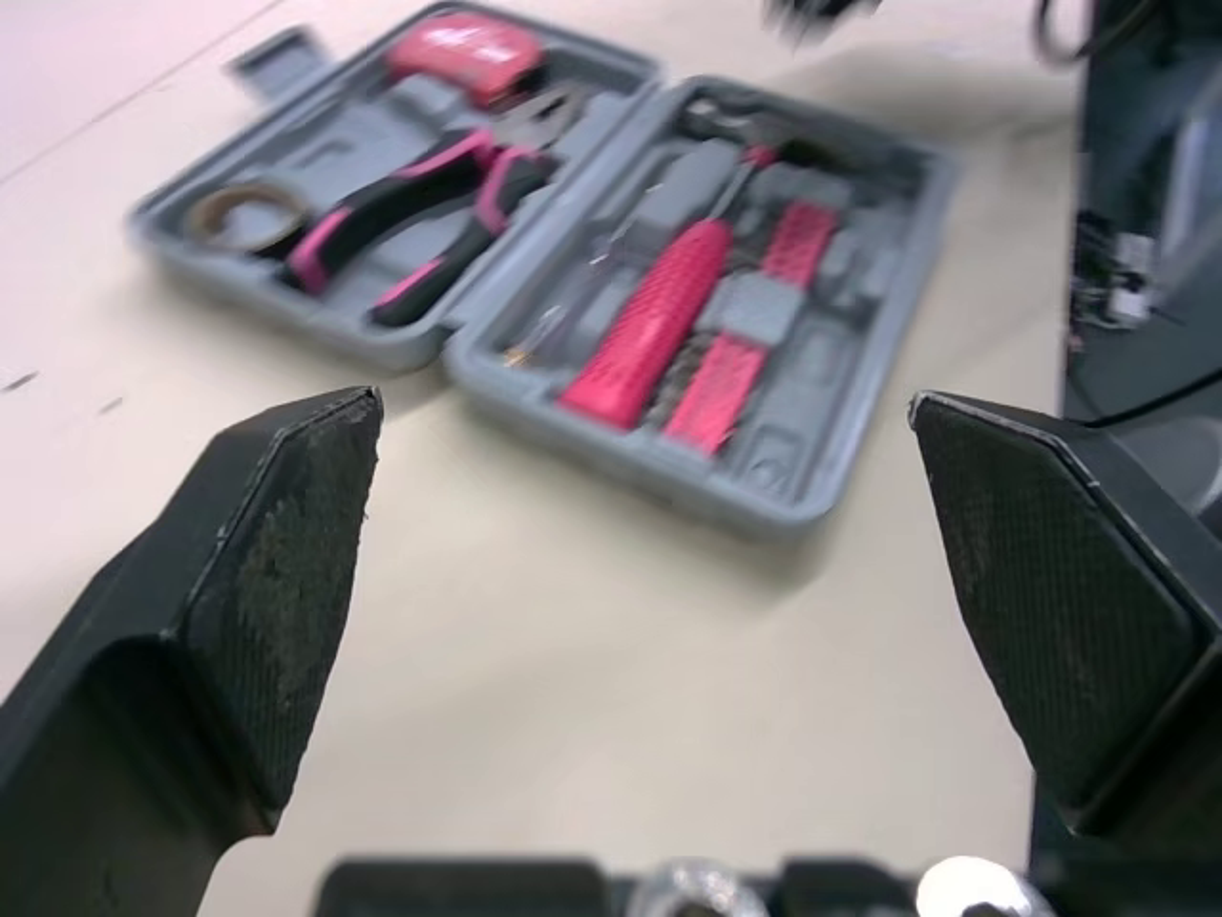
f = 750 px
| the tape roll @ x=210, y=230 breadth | 4.0 centimetres |
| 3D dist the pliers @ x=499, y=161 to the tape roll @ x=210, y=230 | 10.5 centimetres |
